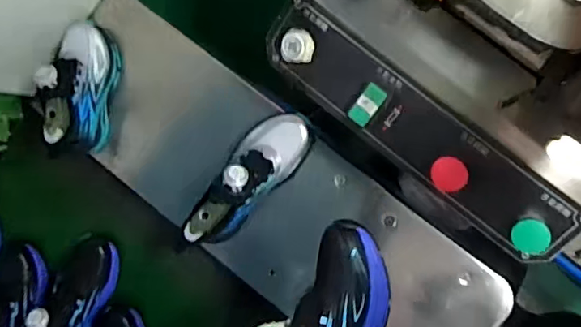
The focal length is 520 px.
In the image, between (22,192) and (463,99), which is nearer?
(463,99)

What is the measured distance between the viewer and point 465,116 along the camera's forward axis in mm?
574

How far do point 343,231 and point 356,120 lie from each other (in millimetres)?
144

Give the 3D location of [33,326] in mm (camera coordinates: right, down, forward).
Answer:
(-362, 229, 773)

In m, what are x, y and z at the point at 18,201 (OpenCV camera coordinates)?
(-0.455, 0.062, 0.906)

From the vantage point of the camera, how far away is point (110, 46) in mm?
809

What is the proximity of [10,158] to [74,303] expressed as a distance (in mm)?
264

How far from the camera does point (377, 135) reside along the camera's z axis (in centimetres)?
61.5

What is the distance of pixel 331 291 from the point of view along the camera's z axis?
519 millimetres

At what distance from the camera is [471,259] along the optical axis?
0.737 metres

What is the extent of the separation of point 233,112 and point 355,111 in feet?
0.783

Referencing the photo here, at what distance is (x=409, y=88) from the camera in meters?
0.586

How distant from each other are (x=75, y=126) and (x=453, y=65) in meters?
0.538

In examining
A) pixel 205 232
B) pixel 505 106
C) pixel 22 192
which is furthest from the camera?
pixel 22 192

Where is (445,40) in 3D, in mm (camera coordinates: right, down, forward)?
(176, -139, 580)

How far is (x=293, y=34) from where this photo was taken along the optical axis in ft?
1.990

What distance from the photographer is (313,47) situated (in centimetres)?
61.2

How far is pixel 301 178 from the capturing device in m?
0.799

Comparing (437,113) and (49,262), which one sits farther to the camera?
(49,262)

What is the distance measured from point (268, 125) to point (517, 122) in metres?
0.336

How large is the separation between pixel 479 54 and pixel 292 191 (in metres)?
0.348

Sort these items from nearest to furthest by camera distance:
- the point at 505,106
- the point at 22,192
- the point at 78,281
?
the point at 505,106 → the point at 78,281 → the point at 22,192
